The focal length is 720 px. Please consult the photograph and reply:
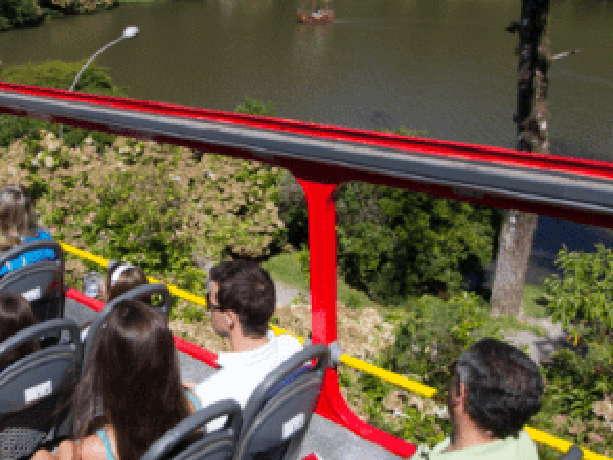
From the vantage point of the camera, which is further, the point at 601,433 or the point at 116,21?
the point at 116,21

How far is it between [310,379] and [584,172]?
38.1 inches

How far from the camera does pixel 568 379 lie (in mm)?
5772

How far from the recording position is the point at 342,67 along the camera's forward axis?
2984 cm

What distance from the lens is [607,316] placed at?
6.04 meters

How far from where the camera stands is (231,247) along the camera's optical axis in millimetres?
12886

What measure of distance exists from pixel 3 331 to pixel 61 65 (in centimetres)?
1940

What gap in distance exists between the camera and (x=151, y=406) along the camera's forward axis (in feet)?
6.77

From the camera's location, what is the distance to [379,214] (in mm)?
13829

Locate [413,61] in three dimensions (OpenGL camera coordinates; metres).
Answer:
(4.56, 7.35, -31.38)

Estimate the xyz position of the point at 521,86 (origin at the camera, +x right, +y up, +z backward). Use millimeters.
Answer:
(3261, 2221, -11331)

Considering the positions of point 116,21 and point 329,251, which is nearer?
point 329,251

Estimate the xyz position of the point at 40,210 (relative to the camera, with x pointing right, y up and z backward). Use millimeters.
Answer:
(-2846, 207, -7383)

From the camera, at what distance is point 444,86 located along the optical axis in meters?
27.4

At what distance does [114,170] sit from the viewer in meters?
8.39

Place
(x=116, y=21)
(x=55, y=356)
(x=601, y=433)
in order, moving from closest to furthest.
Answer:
(x=55, y=356), (x=601, y=433), (x=116, y=21)

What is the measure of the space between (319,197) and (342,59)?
97.5 feet

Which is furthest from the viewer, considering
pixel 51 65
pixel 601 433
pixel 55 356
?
pixel 51 65

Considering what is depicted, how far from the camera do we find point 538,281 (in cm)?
1607

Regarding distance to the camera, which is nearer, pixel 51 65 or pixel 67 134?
pixel 67 134

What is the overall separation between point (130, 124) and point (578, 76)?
3084 centimetres

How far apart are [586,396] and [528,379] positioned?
3.80m

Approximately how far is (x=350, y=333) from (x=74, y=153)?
4046mm
